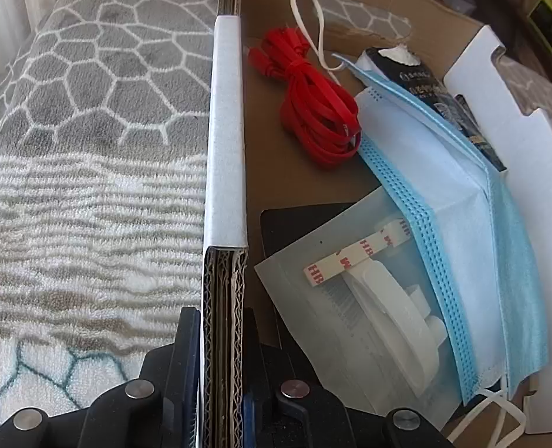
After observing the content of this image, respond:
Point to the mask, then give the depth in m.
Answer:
(454, 226), 0.137 m

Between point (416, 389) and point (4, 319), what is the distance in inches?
6.44

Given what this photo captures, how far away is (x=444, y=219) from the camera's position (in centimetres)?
13.9

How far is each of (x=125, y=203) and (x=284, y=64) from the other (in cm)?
10.1

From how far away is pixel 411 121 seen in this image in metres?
0.17

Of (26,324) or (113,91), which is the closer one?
(26,324)

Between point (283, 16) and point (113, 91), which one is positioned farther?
point (283, 16)

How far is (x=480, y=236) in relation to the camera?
0.13 meters

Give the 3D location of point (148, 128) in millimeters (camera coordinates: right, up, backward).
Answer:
(-60, 46, -161)

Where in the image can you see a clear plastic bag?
(342, 296)

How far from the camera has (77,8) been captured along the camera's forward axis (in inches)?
7.43

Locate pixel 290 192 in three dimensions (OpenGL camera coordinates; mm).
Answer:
(6, 14, -160)

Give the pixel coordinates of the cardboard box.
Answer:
[225,179]

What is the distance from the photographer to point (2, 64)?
25.0 cm

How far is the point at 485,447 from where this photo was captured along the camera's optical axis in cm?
12.9

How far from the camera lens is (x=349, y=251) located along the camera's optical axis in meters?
0.13

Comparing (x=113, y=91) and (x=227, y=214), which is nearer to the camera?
(x=227, y=214)

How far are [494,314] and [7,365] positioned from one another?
0.19 metres

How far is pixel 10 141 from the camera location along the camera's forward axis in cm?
14.0

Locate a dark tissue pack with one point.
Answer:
(442, 97)

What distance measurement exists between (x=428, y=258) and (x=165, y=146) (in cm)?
12.5

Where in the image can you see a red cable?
(313, 114)
